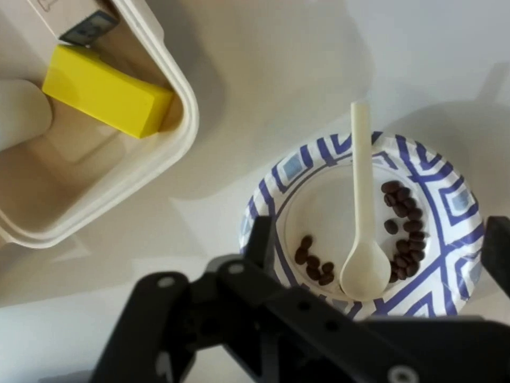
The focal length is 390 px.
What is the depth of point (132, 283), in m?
0.30
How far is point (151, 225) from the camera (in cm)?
28.3
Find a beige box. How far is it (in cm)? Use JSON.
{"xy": [187, 101], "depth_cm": 21.8}
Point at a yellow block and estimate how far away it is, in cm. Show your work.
Location: (104, 93)
Edges: (93, 118), (117, 69)
Size in pixels = sqrt((117 - 93)^2 + (118 - 69)^2) = 55 px
Actual size: about 3.1 cm
Depth = focal length * actual size / size in pixels = 390 * 3.1 / 55 = 22.0 cm
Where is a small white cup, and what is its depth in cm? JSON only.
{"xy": [21, 109], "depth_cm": 23.1}
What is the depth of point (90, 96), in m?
0.22
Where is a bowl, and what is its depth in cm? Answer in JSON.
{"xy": [458, 200], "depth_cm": 23.0}
